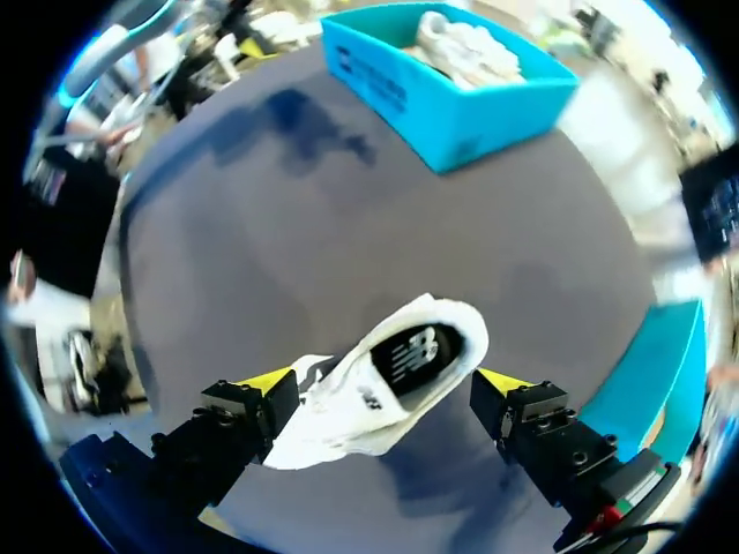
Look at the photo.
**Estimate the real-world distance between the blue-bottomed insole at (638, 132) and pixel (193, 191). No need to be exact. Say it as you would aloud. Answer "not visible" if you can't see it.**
not visible

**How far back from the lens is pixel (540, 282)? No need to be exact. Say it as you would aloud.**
Eleven inches.

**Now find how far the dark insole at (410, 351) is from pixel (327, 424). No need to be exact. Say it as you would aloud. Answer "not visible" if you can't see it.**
Four inches.

